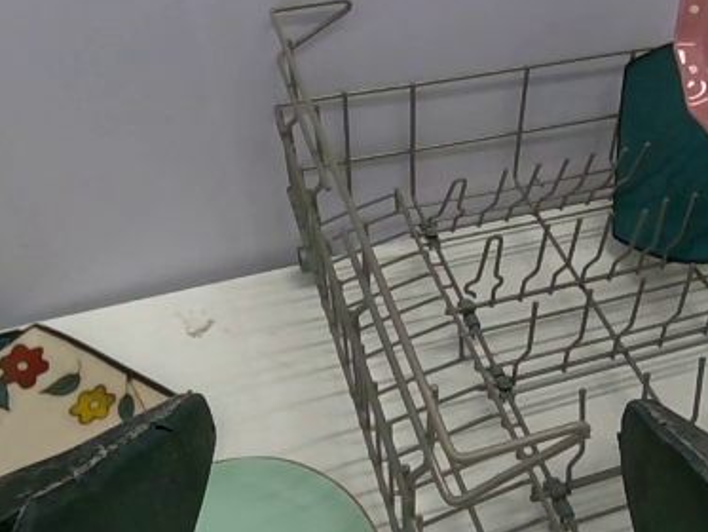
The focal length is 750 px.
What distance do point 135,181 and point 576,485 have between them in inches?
16.94

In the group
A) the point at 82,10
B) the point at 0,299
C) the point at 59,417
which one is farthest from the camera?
the point at 0,299

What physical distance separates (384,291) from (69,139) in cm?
34.2

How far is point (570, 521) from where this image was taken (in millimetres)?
494

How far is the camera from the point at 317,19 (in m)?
0.604

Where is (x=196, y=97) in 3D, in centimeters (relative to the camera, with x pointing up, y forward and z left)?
(13.1, 61.7, 12.2)

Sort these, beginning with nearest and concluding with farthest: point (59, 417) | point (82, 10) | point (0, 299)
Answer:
point (82, 10)
point (59, 417)
point (0, 299)

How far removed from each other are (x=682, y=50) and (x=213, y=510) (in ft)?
1.542

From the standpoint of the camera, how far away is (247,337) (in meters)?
0.672

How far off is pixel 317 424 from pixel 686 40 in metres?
0.397

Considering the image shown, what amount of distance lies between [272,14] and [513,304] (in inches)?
12.31

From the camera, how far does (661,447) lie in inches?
4.46

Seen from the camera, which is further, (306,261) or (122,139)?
(306,261)

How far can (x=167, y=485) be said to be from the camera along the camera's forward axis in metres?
0.130

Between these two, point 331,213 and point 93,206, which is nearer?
point 93,206

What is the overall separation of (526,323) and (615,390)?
0.099m

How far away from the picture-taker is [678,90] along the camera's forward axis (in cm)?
62.1

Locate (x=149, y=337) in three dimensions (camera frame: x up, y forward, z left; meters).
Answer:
(-0.064, 0.680, 0.179)

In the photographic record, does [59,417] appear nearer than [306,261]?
Yes

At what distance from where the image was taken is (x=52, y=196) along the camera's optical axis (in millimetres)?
639

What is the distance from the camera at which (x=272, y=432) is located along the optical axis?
59.5cm

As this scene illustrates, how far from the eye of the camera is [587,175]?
2.509 ft

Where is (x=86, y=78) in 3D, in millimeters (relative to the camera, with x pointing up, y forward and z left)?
(137, 587, 195)
